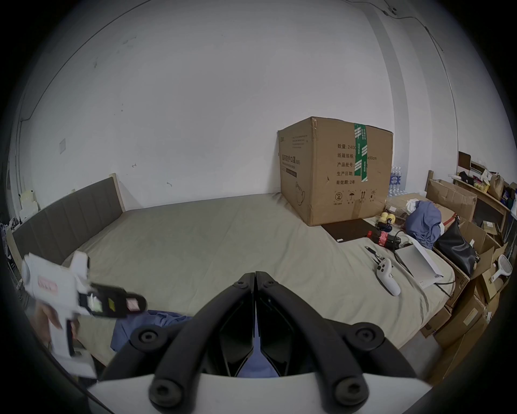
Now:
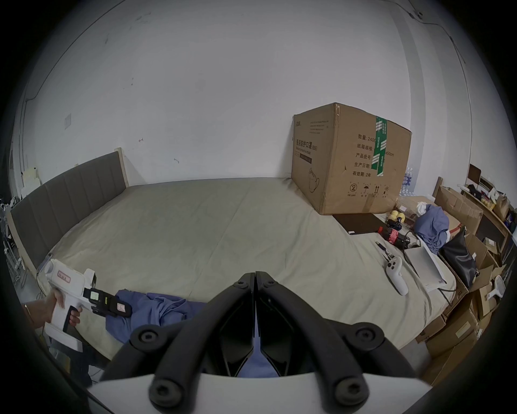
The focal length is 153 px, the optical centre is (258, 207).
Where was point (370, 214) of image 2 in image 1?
[360, 219]
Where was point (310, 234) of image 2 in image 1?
[299, 246]
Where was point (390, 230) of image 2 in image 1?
[379, 233]
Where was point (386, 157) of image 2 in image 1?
[368, 161]
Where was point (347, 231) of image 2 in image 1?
[336, 239]
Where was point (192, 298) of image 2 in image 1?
[189, 313]
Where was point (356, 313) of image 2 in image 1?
[346, 318]
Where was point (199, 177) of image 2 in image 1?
[192, 199]
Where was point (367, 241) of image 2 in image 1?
[356, 247]
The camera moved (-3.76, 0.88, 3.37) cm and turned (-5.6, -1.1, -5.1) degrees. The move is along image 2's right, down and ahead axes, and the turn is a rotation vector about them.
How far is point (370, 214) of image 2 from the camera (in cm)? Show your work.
Same point in image 1: (360, 219)
Lens distortion: too large to triangulate
Depth ≈ 67.4 cm
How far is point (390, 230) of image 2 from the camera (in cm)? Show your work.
Same point in image 1: (379, 233)
Lens distortion: too large to triangulate
Depth ≈ 48.1 cm
